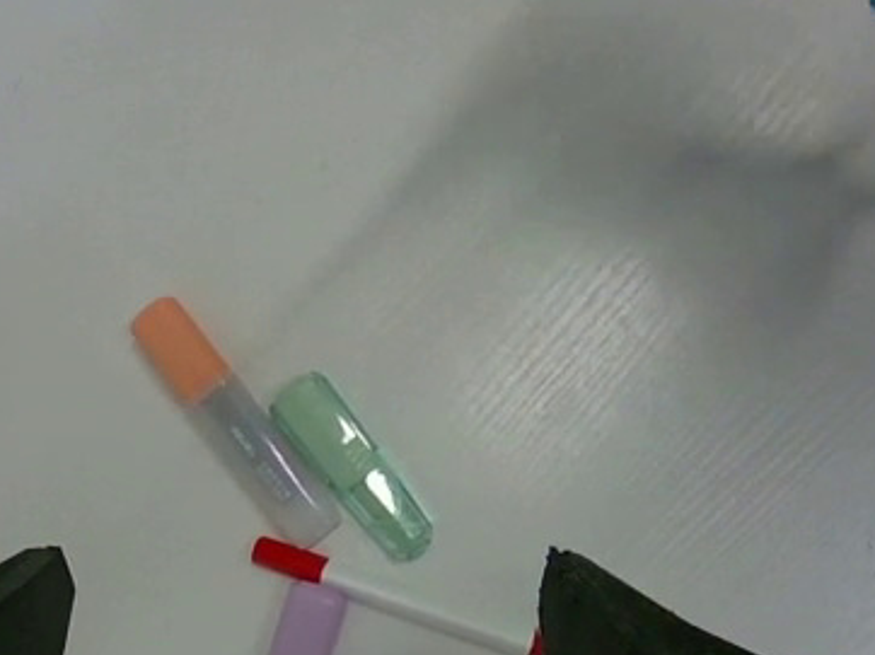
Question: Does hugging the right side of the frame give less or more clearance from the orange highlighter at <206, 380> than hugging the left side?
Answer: More.

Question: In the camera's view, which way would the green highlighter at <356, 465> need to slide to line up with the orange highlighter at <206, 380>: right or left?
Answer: Left.

